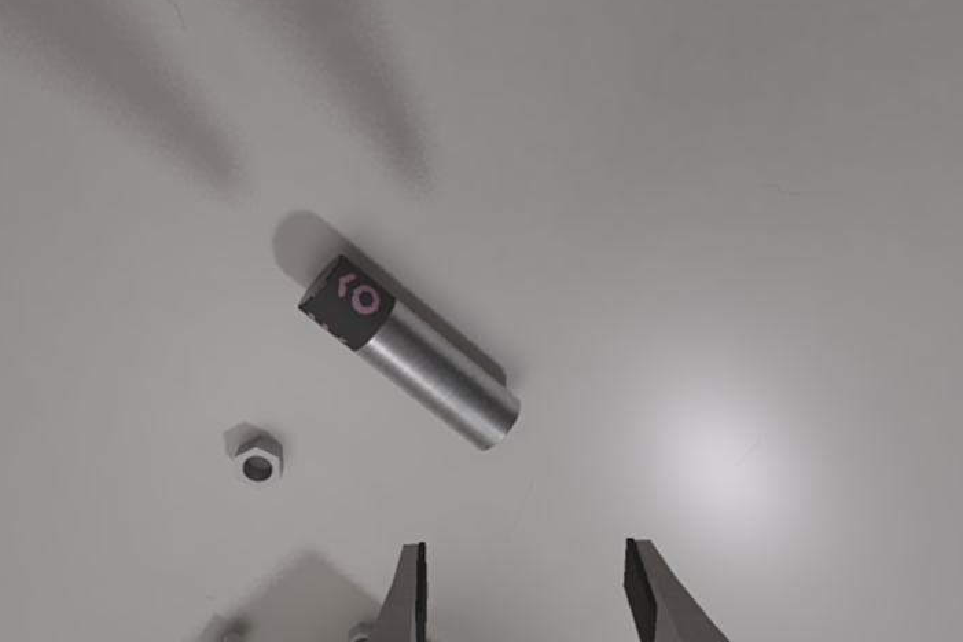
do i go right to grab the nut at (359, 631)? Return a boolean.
false
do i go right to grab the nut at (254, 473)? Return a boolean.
false
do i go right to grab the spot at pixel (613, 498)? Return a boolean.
true
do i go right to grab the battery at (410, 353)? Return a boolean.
false
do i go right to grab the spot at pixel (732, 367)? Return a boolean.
true
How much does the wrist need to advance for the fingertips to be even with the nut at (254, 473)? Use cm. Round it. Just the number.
8
